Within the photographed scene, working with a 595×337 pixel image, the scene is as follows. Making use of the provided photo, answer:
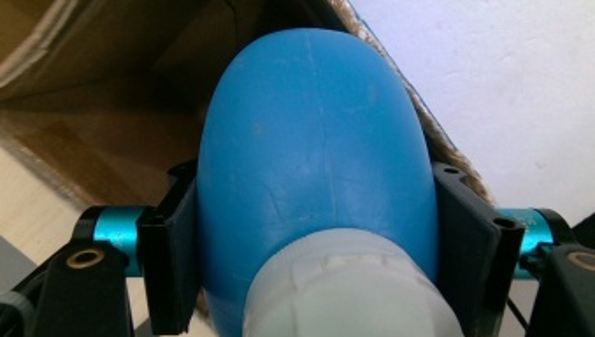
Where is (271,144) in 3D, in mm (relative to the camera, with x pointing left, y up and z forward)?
(6, 5, 83)

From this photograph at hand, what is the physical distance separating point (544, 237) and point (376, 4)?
0.686 ft

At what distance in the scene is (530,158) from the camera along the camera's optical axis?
0.937 feet

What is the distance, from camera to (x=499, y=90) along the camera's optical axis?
10.67 inches

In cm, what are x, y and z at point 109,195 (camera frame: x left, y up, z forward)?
(6.4, -0.9, 12.7)

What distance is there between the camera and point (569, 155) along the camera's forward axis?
28.5 centimetres

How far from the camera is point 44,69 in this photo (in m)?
0.117

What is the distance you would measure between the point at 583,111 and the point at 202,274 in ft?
0.976

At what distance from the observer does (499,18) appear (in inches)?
10.15

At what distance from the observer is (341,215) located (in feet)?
0.258

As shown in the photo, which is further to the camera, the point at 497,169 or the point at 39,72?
the point at 497,169

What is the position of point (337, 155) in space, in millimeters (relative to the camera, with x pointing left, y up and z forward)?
(-8, 3, 81)

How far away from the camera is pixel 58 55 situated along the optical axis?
0.117m

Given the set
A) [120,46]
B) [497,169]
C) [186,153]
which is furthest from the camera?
[497,169]

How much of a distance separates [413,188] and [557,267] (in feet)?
0.098

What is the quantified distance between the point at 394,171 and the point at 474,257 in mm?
24

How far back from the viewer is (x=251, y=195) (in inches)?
3.20

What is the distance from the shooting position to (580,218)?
11.82 inches

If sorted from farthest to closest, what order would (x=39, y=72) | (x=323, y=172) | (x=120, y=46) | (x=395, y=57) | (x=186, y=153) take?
(x=395, y=57), (x=186, y=153), (x=120, y=46), (x=39, y=72), (x=323, y=172)

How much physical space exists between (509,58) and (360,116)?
23.1 centimetres

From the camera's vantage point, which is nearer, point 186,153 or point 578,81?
point 186,153

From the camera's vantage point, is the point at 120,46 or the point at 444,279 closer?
the point at 444,279

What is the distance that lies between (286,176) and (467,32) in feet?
0.762
